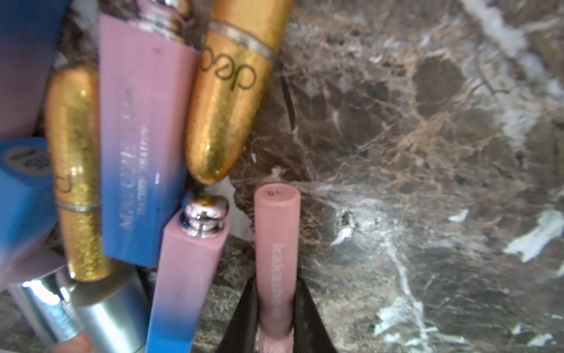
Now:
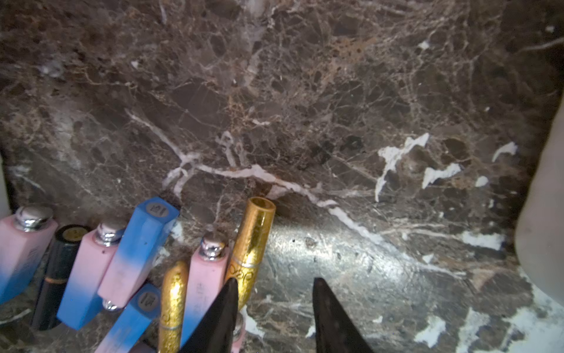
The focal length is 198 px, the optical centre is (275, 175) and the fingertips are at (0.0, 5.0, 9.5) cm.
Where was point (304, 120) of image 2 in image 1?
out of view
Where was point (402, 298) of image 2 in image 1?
[515, 178]
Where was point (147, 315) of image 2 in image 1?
[26, 182]
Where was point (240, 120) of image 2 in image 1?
out of view
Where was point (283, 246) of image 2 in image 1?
[316, 58]
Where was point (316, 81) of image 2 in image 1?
out of view
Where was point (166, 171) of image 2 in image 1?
out of view
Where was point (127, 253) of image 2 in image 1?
out of view
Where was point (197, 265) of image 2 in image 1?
[115, 36]
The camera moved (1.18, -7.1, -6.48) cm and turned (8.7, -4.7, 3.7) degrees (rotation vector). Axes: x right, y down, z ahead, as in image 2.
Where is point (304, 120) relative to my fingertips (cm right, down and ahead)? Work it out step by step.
Same point in image 1: out of view, so can't triangulate
Depth by eye ≈ 11.4 cm
Right of the camera ≈ 1.7 cm
Down from the camera ≈ -3.0 cm
Offset = (right, down, depth) − fingertips = (1.7, -3.0, 11.4) − (0.0, 5.0, 9.5) = (1.7, -8.0, 1.9) cm
Is that point where the fingertips would close? no
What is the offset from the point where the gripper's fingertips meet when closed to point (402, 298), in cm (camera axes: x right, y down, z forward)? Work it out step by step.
Same point in image 1: (515, 178)
Lens distortion: small
With the camera's turn undone = (515, 178) rotated by (-8.7, 4.7, -3.7) degrees = (563, 192)
Disparity in x = 563 − 402 = 161 px
Pixels from centre = 563 − 275 = 288 px
Depth = (focal length × move right − pixels from centre × move ahead) / disparity = (198 × 1.18 − 288 × (-6.48)) / 161 = (233.64 − (-1866.24)) / 161 = 2099.88 / 161 = 13.0 cm
Right of the camera ≈ 8.4 cm
Down from the camera ≈ 7.6 cm
Offset = (right, down, depth) − fingertips = (8.4, 7.6, 13.0) − (0.0, 5.0, 9.5) = (8.4, 2.6, 3.5) cm
Is that point where the fingertips would close? no
